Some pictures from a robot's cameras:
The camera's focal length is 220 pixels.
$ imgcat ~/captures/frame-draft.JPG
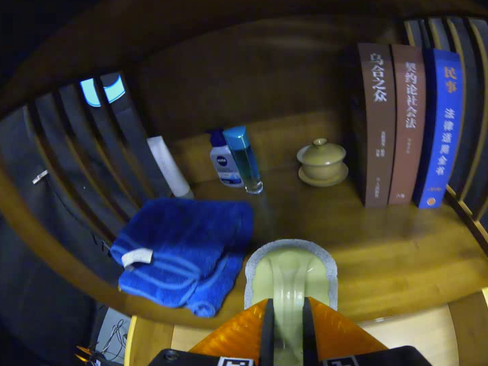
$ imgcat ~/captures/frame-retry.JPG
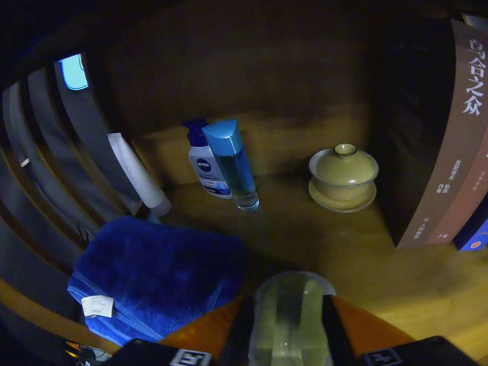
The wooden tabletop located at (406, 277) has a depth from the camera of 161 mm.
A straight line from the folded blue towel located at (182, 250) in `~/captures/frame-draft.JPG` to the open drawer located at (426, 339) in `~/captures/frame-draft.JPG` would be 389 mm long.
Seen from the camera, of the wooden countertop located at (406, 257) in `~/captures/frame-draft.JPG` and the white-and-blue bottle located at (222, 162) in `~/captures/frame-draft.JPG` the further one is the white-and-blue bottle.
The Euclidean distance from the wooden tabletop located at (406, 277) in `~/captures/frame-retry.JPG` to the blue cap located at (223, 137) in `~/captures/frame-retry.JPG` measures 253 mm.
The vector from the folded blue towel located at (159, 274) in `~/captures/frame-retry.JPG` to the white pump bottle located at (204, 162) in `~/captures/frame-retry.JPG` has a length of 173 mm.
